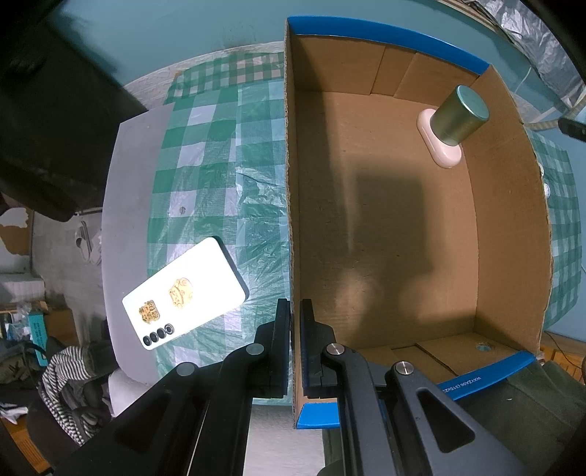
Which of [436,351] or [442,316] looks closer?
[436,351]

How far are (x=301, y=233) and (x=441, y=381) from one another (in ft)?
0.597

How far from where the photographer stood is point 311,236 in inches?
8.37

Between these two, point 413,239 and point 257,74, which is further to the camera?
point 257,74

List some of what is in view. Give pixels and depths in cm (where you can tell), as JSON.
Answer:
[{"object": "pink case", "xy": [438, 147], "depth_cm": 18.9}, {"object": "green can", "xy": [460, 115], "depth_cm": 13.8}, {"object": "white phone", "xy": [187, 293], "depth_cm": 21.5}, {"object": "cardboard box", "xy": [291, 205]}]

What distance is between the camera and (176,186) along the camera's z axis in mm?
227

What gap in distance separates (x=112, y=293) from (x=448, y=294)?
0.415 m

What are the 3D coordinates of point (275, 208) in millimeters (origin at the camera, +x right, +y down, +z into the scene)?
(-16, -36, 218)

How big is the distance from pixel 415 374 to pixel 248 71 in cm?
85.4

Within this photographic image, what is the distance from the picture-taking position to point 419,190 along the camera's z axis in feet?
0.684

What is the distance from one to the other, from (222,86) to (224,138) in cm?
58.1

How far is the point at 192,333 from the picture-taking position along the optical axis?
0.216 m

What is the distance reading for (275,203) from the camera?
21.9 cm

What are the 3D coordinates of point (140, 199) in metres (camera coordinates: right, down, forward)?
(-0.188, -0.058, 0.229)

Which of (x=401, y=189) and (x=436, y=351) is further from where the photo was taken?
(x=401, y=189)

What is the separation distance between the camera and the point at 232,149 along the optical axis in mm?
225

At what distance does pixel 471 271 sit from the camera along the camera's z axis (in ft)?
0.657

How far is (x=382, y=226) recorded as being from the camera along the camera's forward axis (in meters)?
0.210
